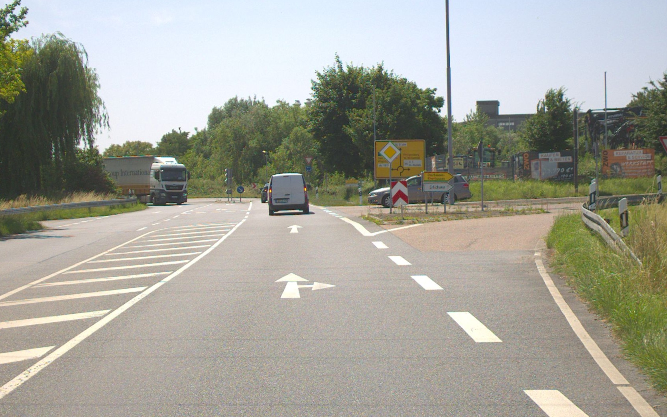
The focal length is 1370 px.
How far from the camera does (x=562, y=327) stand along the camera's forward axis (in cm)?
1394

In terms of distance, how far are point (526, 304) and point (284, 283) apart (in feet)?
15.8

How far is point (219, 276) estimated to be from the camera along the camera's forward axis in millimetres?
21583

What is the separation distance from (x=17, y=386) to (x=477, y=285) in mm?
9738

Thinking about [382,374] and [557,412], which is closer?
[557,412]

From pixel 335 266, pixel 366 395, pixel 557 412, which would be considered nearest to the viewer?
pixel 557 412

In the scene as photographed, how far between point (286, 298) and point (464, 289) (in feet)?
8.48

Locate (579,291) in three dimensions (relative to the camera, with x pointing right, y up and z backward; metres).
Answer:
(3.22, -1.08, -17.83)

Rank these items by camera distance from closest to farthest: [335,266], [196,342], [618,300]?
[196,342] → [618,300] → [335,266]

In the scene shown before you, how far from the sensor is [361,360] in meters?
11.7

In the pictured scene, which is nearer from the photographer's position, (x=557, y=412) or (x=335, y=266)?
(x=557, y=412)

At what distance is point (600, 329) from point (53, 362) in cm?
554

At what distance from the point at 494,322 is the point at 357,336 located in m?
1.71

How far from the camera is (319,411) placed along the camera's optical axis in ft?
29.8

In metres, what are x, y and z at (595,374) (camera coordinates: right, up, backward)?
(2.06, -1.30, -10.78)

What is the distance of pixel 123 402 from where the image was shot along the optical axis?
9.48m

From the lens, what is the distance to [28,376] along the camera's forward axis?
35.3 feet

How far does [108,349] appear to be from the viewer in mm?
12467

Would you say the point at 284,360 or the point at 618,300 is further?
the point at 618,300

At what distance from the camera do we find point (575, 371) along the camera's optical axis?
10931 mm

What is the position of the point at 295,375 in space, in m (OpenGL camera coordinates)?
(-0.30, -1.30, -10.75)

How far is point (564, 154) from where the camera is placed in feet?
254

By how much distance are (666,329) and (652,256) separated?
593 cm
